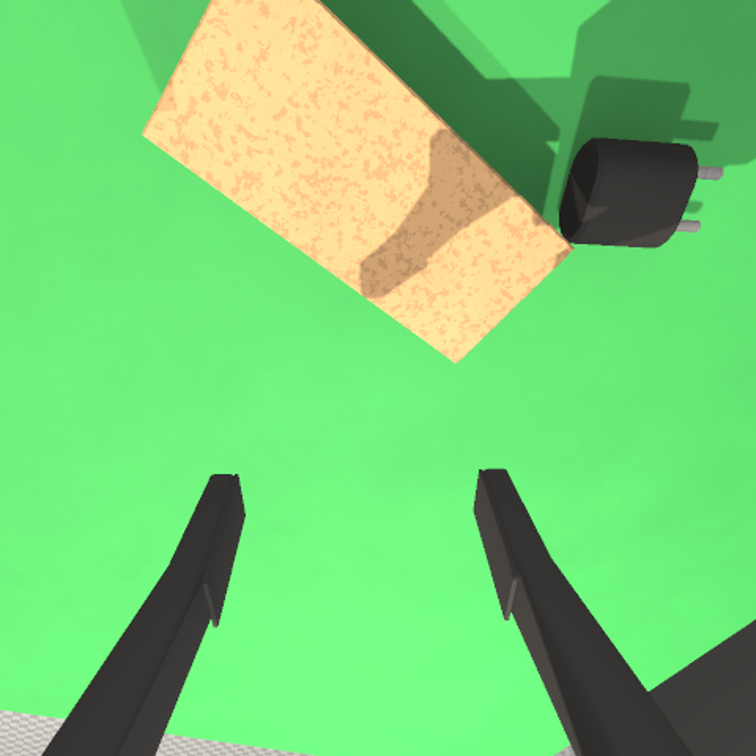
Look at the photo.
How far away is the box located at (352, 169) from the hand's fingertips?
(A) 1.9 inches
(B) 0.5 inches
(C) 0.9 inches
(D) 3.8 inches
D
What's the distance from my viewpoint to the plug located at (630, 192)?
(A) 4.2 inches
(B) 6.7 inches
B
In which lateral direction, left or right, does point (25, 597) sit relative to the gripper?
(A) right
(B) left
B
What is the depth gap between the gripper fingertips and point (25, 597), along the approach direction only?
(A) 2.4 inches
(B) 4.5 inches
B
